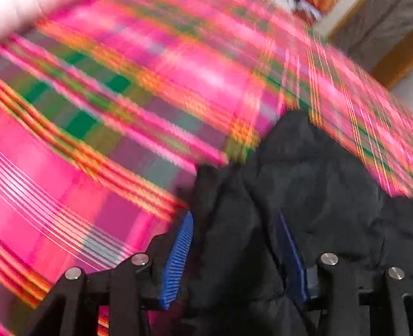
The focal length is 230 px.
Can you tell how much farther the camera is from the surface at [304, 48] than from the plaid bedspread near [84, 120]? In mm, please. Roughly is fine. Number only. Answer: 394
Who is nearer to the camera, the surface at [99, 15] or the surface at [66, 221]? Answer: surface at [66, 221]
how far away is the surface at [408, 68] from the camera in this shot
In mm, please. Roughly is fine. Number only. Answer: 1335
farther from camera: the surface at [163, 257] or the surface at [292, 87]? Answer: surface at [292, 87]
